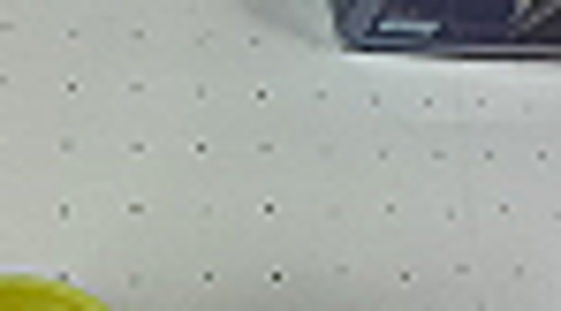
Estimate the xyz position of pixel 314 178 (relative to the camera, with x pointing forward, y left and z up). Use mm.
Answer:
(277, -14, -9)

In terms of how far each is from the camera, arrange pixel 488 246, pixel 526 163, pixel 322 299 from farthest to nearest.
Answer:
pixel 526 163 > pixel 488 246 > pixel 322 299

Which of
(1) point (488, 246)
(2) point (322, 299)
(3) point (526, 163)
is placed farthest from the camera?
(3) point (526, 163)

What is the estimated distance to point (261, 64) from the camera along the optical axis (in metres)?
0.294

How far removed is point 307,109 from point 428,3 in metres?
0.067

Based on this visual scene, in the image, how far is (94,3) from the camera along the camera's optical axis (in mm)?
289

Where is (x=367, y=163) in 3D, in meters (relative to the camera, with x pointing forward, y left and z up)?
(0.285, -0.036, -0.003)

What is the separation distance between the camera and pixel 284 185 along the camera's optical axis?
0.273 meters

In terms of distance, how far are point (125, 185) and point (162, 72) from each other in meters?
0.053

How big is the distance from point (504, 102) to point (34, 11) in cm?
21.0

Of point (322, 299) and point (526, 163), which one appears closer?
point (322, 299)

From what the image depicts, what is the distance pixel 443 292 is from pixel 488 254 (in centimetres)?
2.7

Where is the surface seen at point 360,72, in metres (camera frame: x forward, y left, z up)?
(0.304, -0.035, 0.037)

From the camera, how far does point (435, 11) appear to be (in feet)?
0.939

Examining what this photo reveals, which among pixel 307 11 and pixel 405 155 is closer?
pixel 405 155

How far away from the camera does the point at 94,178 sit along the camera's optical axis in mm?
257

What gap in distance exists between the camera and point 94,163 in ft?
0.853

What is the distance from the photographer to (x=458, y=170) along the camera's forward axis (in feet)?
0.959

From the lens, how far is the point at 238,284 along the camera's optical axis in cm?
25.2

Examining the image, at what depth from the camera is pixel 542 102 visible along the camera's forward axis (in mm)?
318

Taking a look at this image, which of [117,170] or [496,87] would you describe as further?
[496,87]

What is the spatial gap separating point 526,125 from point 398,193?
0.250 ft

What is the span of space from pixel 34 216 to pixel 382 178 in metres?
0.136
